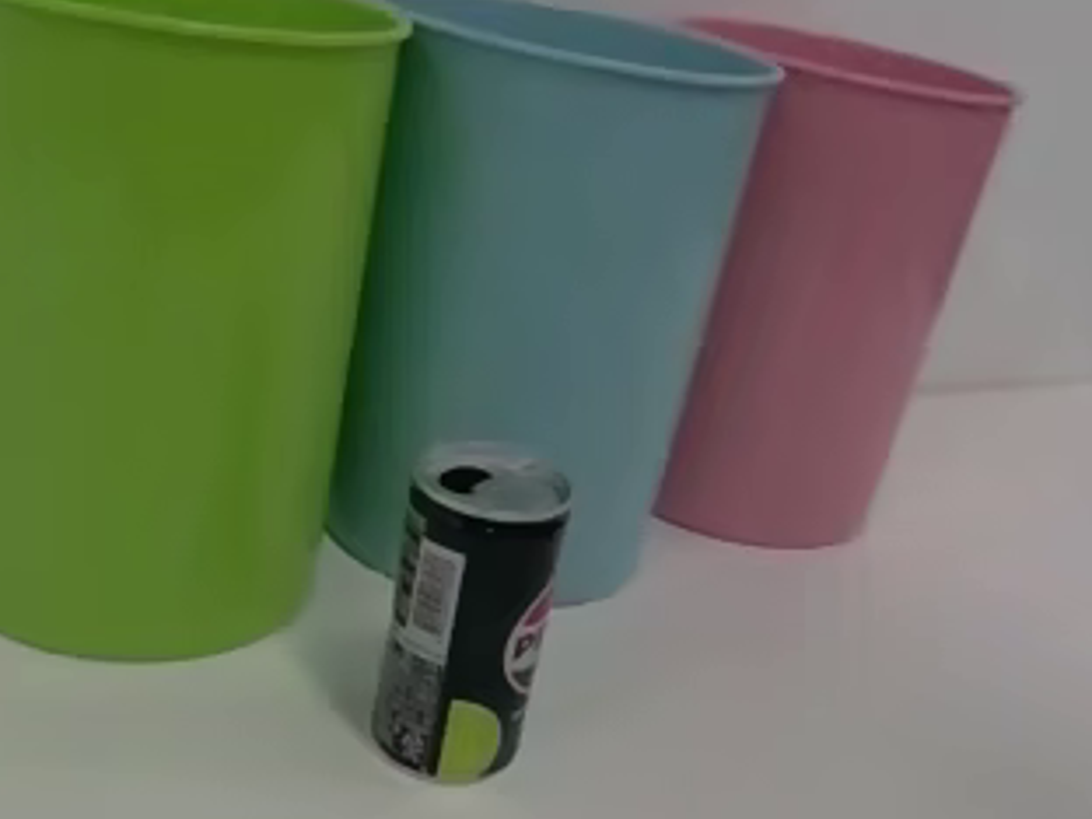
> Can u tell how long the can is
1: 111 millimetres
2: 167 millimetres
1
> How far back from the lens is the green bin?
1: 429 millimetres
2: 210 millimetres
1
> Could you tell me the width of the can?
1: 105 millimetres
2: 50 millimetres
2
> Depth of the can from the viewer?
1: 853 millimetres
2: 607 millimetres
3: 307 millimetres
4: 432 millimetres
4
